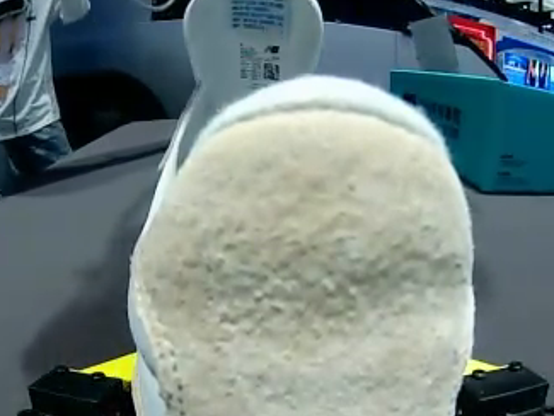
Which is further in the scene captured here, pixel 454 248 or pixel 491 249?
pixel 491 249

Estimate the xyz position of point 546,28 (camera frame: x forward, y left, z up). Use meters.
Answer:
(4.437, -4.669, 3.225)

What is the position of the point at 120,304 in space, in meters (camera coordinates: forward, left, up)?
(0.195, 0.094, -0.056)

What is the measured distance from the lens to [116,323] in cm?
18.0

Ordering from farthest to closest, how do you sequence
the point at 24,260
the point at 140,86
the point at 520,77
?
the point at 520,77
the point at 140,86
the point at 24,260

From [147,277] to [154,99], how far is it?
2598 millimetres

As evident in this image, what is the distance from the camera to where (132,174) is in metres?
0.445

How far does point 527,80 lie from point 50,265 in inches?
252.00

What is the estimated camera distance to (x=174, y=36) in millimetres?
2275

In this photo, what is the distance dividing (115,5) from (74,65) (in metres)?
0.531

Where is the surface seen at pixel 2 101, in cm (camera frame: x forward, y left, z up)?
(105.9, 106.5, 42.2)

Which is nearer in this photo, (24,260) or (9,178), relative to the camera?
(24,260)

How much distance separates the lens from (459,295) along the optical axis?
0.053 metres

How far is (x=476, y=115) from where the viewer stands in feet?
1.302

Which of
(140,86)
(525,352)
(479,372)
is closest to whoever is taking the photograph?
(479,372)

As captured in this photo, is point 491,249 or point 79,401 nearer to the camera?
point 79,401

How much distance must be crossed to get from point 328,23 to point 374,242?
267.7 centimetres

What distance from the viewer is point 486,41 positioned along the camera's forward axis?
4.338 m

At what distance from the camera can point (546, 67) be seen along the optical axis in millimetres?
4478

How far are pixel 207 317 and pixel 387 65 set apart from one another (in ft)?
9.089

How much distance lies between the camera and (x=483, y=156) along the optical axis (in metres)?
0.391

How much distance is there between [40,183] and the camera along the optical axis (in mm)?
425

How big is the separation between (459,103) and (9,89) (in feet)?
4.809
